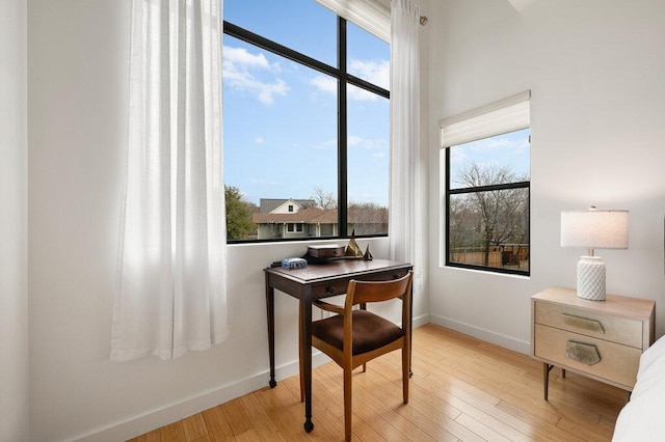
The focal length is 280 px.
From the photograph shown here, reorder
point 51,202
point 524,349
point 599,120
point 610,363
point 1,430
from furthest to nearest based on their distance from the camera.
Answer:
point 524,349 > point 599,120 > point 610,363 > point 51,202 > point 1,430

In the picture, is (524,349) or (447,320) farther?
(447,320)

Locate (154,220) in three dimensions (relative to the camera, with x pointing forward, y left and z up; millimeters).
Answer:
(1403, 896, 3)

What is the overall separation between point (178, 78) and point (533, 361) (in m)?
3.10

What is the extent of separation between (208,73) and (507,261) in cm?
276

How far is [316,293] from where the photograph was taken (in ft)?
5.06

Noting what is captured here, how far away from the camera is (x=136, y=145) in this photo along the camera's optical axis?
54.1 inches

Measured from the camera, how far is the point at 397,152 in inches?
98.9

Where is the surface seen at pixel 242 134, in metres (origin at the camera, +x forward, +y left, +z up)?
(1.96, 0.63, 0.61)

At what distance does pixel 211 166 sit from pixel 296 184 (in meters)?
0.76

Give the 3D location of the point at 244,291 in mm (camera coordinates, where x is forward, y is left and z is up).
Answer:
(1807, 568, -454)

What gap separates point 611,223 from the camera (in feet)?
5.26

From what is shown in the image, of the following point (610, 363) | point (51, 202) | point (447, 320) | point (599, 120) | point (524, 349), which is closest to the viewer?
point (51, 202)

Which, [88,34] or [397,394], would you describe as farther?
[397,394]

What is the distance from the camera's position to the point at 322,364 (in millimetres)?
2199

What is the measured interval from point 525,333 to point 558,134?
5.25 feet

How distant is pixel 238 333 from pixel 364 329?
81 cm

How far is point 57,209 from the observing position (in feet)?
4.17

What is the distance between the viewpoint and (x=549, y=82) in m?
2.15

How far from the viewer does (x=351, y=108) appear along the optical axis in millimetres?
2549

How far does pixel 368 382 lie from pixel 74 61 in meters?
2.45

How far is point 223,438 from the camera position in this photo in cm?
146

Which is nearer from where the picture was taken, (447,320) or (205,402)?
(205,402)
